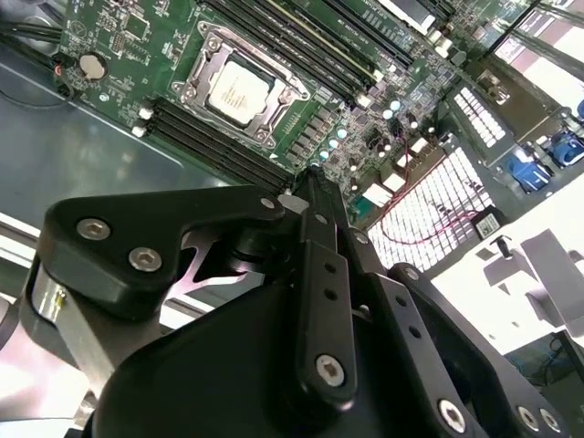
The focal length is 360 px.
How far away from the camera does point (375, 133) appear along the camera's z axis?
321mm

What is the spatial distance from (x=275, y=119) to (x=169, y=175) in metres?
0.110

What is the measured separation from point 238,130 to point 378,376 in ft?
0.923

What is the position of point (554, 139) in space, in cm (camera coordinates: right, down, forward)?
(14.5, -4.2, 19.7)

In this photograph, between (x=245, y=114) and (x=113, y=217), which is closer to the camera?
(x=113, y=217)

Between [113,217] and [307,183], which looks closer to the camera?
[113,217]

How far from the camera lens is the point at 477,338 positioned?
10.0 cm

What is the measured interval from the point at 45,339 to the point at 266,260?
6.1 centimetres

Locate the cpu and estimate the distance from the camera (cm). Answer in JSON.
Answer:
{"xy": [241, 89], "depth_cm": 30.0}

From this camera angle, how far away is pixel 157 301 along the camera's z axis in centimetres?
7.5

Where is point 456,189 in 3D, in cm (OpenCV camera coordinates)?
(12.0, -1.9, 26.1)

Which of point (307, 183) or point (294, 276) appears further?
point (307, 183)

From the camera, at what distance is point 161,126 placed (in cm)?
33.1

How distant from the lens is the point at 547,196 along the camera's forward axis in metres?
0.178

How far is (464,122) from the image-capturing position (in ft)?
0.844

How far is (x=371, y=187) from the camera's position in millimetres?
324

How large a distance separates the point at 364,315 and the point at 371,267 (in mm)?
21

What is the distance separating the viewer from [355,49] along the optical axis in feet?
0.920
